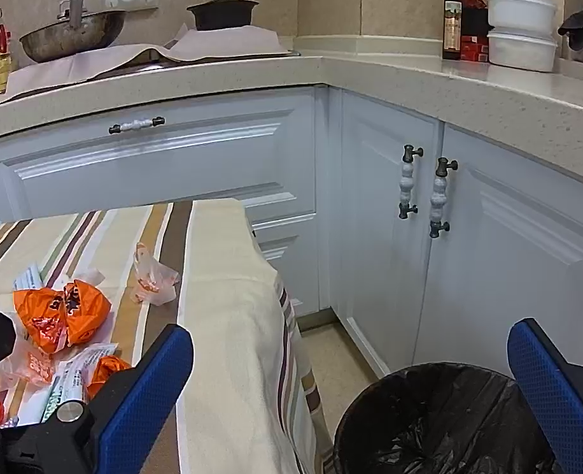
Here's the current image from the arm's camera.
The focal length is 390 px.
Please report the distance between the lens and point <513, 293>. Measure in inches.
roughly 16.4 inches
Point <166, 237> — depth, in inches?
roughly 18.3 inches
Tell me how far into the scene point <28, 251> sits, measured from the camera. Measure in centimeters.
roughly 44.5 centimeters
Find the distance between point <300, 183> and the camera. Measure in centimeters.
roughly 91.1 centimeters
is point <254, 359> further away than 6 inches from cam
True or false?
true
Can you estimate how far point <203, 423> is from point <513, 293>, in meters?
roughly 0.378 meters
